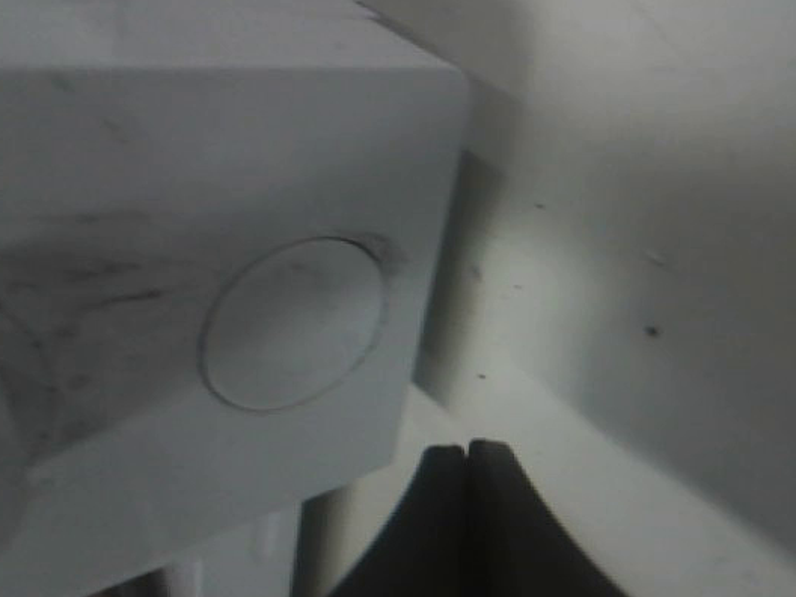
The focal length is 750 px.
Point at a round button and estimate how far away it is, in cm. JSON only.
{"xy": [296, 321], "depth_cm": 13.3}
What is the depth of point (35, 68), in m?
0.090
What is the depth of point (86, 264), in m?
0.105
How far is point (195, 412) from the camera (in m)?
0.129
